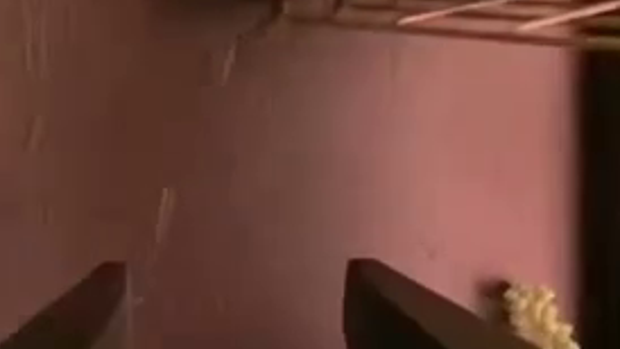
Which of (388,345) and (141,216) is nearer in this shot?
(388,345)

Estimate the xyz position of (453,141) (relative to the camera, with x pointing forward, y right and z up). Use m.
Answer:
(0.265, 0.047, 0.011)

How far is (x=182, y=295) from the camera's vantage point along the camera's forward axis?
186 millimetres

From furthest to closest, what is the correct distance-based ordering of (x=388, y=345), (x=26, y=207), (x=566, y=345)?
(x=566, y=345) > (x=26, y=207) > (x=388, y=345)

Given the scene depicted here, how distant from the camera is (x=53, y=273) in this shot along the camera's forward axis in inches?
6.25

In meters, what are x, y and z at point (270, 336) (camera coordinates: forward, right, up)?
(0.209, -0.012, -0.046)

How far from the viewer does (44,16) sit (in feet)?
0.501

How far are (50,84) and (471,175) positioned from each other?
0.164 m

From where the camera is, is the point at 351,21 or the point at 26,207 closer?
the point at 26,207

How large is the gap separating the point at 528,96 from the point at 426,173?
6.6cm

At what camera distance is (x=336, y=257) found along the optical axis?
0.227 m

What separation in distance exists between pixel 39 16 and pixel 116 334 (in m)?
0.094

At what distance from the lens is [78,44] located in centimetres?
15.9

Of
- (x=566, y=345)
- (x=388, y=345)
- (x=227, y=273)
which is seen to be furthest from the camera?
(x=566, y=345)

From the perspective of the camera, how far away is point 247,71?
0.646 ft

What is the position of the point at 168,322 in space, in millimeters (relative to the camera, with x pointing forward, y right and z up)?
(183, -36, -38)

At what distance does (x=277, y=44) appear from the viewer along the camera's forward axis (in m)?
0.204

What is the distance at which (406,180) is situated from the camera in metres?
0.248

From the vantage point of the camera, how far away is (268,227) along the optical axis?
8.11 inches

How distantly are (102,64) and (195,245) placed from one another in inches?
2.08

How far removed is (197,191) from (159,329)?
3.6 centimetres

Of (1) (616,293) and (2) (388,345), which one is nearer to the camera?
(2) (388,345)

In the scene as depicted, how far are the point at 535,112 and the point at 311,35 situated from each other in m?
0.123
